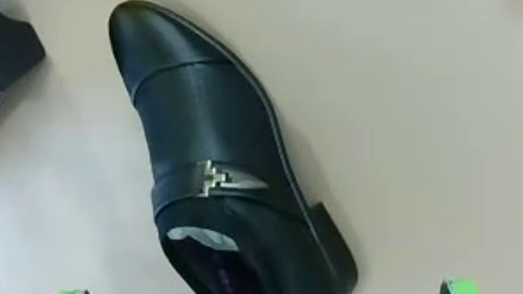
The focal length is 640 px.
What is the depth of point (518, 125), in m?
0.35
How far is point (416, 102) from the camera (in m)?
0.39
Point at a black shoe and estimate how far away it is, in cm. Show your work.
Location: (266, 259)
Edges: (153, 204), (281, 137)
Apparent size = sqrt((281 - 153)**2 + (204 - 137)**2) = 144 px
Real size ~ 9.6 cm
Depth = focal length * real size / apparent size = 640 * 9.6 / 144 = 42.7 cm
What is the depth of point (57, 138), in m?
0.61
